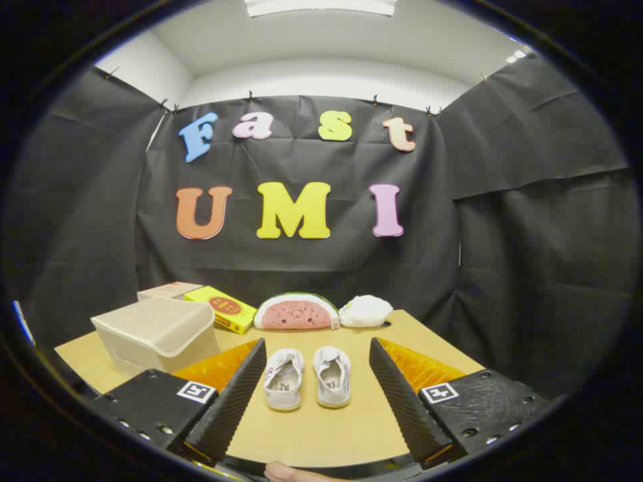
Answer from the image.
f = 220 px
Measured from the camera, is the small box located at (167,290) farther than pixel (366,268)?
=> No
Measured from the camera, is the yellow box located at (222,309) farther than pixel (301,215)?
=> No
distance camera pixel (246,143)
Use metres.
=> I'd estimate 1.034 metres.
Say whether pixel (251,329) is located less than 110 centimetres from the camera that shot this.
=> Yes
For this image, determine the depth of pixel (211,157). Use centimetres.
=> Maybe 102.6 centimetres.
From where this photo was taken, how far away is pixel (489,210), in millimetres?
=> I'd estimate 789 millimetres.
